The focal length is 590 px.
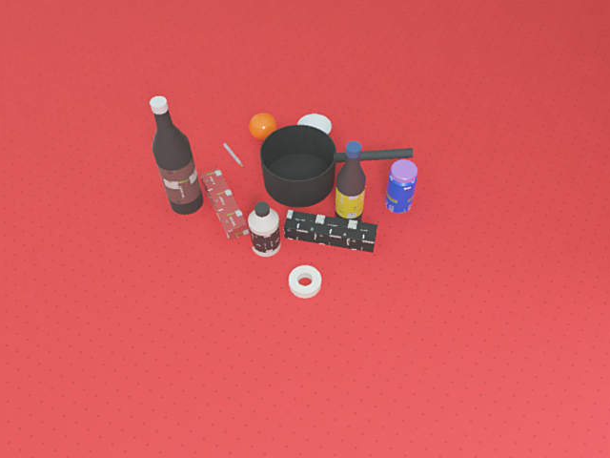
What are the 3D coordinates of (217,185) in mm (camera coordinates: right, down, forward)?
(-195, -97, 1334)

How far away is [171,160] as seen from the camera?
46.76 inches

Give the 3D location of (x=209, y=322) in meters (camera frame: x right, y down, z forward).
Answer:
(-0.189, 0.184, 1.180)

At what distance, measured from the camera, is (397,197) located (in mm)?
1275

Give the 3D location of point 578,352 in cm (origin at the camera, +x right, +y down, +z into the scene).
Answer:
(52.5, 23.7, 112.9)

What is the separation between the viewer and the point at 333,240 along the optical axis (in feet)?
4.14

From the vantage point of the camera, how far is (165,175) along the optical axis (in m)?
1.23

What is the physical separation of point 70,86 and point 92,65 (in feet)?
0.31

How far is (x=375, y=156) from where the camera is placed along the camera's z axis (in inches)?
50.62

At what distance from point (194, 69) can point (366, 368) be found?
95.3 centimetres

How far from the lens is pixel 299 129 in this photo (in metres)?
1.37

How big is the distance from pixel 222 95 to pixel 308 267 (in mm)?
584

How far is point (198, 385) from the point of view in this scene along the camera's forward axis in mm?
1106

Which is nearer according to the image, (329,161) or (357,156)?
(357,156)

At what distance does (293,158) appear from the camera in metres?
1.42

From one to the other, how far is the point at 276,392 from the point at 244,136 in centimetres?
65.5

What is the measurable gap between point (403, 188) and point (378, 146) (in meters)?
0.23

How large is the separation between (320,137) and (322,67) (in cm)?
34.3

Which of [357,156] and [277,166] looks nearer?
[357,156]

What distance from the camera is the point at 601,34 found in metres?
1.69
